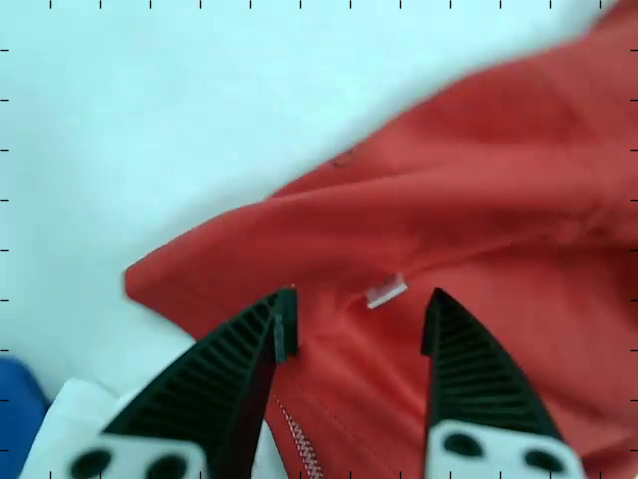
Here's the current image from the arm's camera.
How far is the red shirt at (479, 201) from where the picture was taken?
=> 6.3 inches
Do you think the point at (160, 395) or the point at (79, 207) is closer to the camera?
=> The point at (160, 395)
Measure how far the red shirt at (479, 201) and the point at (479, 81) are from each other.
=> 1.7 inches
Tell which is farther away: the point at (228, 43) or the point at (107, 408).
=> The point at (107, 408)
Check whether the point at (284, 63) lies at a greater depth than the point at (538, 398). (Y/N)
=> Y
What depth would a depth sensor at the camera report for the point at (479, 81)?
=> 6.4 inches
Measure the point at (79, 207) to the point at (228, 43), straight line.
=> 3.7 inches
